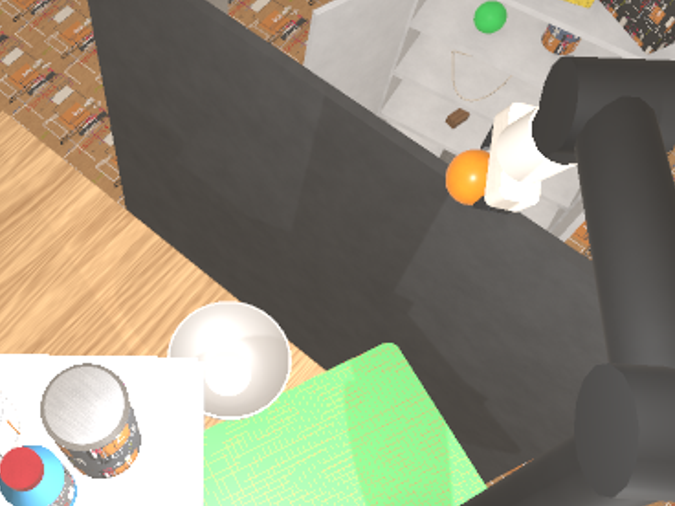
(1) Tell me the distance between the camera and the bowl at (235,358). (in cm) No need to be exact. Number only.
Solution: 119
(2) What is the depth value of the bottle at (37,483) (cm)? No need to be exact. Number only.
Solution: 53
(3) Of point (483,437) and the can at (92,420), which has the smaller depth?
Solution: can at (92,420)
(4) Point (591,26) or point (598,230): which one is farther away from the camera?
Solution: point (591,26)
